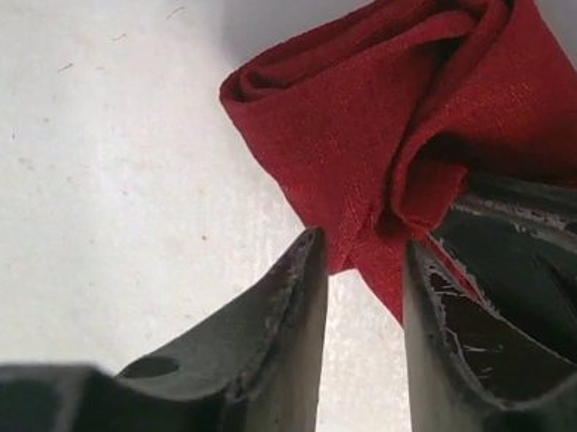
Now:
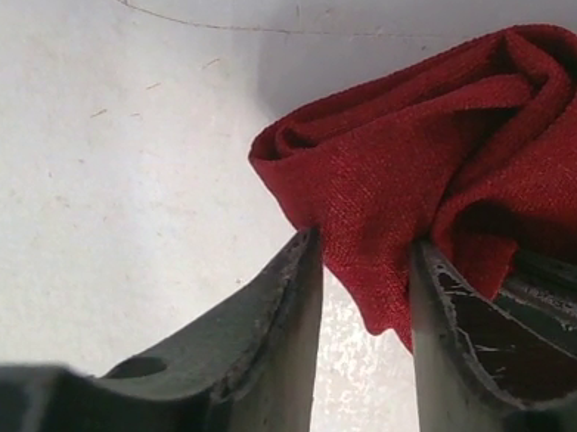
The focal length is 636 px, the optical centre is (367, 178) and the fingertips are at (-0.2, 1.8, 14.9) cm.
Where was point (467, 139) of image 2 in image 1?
[421, 78]
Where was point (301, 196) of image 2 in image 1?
[271, 138]
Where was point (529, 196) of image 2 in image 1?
[478, 118]
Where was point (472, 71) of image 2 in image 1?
[421, 7]
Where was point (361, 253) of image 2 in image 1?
[329, 196]
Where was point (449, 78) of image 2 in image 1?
[400, 15]
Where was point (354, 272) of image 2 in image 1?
[323, 214]
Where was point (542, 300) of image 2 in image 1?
[496, 208]
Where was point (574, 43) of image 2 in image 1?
out of view
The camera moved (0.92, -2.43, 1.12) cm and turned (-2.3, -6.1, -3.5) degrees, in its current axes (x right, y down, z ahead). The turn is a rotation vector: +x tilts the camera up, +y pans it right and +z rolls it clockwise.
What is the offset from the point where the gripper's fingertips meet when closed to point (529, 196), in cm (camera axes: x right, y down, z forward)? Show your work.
In image 1: (478, 118)
Lens distortion: small
Without the rotation = (478, 118) rotated by (2.3, 6.1, 3.5) degrees = (554, 99)
Shift in y = 99 - 196 = -97 px
Pixels from centre = 99 - 178 = -79 px
Depth = (focal length × move down - pixels from centre × move ahead) / shift = (636 × (-2.43) - (-79) × 1.12) / (-97) = (-1545.48 - (-88.48)) / (-97) = -1457 / (-97) = 15.0 cm
Right of the camera = (x - centre x) × depth / focal length = (529 - 367) × 15.0 / 636 = 3.8 cm
Down from the camera = (y - centre y) × depth / focal length = (196 - 178) × 15.0 / 636 = 0.4 cm
Offset = (right, down, depth) - fingertips = (3.8, 0.4, 15.0) - (-0.2, 1.8, 14.9) = (4.0, -1.4, 0.1) cm
Between the fingers? maybe
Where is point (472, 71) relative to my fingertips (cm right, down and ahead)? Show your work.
In image 1: (421, 7)
Lens distortion: small
Without the rotation = (421, 7) rotated by (2.3, 6.1, 3.5) degrees = (503, -18)
Shift in y = -18 - 71 = -89 px
Pixels from centre = -18 - 178 = -196 px
Depth = (focal length × move down - pixels from centre × move ahead) / shift = (636 × (-2.43) - (-196) × 1.12) / (-89) = (-1545.48 - (-219.52)) / (-89) = -1325.96 / (-89) = 14.9 cm
Right of the camera = (x - centre x) × depth / focal length = (472 - 367) × 14.9 / 636 = 2.5 cm
Down from the camera = (y - centre y) × depth / focal length = (71 - 178) × 14.9 / 636 = -2.5 cm
Offset = (right, down, depth) - fingertips = (2.5, -2.5, 14.9) - (-0.2, 1.8, 14.9) = (2.7, -4.3, 0.0) cm
Between the fingers? no
